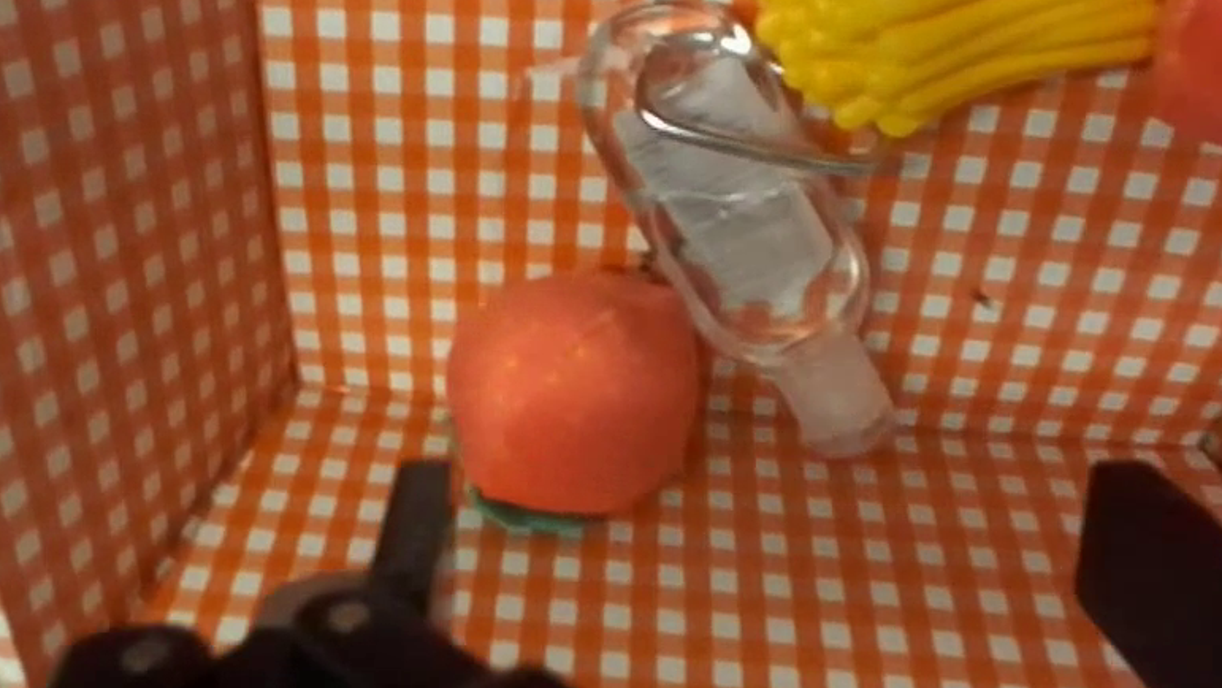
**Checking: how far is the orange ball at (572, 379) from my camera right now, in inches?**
About 8.4 inches from the camera.

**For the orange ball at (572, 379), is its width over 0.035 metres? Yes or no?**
Yes.

